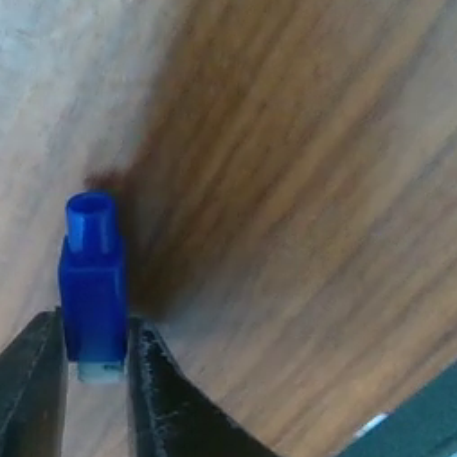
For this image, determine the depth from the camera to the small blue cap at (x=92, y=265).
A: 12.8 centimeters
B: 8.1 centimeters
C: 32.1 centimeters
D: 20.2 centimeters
A
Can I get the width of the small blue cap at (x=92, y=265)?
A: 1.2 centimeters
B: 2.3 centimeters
A
